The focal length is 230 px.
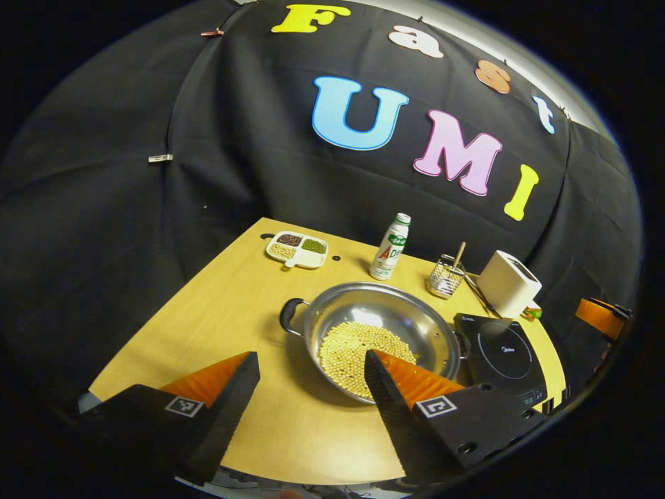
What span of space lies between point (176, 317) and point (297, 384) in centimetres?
24.2

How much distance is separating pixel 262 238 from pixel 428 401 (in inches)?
25.21

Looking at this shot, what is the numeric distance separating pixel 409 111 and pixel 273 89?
50.1cm

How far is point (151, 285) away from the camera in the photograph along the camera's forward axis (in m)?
0.605

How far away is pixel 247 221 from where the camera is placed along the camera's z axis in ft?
2.602

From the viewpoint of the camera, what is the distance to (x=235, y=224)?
2.590ft

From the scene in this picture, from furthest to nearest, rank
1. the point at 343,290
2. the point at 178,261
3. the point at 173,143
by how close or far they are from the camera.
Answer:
the point at 178,261, the point at 173,143, the point at 343,290

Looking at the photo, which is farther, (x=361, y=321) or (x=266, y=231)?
(x=266, y=231)

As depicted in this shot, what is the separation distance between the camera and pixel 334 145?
70.2 centimetres

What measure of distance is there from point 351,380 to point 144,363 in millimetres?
321

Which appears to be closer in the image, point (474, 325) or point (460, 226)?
point (474, 325)

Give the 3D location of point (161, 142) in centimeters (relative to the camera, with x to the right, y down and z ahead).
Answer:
(-57.9, -43.2, 50.6)

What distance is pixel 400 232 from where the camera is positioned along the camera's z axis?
0.538 meters

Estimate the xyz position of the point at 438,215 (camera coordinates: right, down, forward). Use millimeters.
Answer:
(435, -156, 827)

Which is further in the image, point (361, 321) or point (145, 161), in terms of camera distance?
point (145, 161)

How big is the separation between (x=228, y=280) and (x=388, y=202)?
641 mm

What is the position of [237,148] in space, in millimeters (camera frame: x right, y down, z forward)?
(-327, -409, 656)

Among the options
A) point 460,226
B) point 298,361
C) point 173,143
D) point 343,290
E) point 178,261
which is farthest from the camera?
point 460,226

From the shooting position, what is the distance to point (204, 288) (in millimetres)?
390

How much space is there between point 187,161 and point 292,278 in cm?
62.2

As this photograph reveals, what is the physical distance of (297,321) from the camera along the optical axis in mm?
369

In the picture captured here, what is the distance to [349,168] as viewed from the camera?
74.7cm

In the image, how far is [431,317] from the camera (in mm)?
369
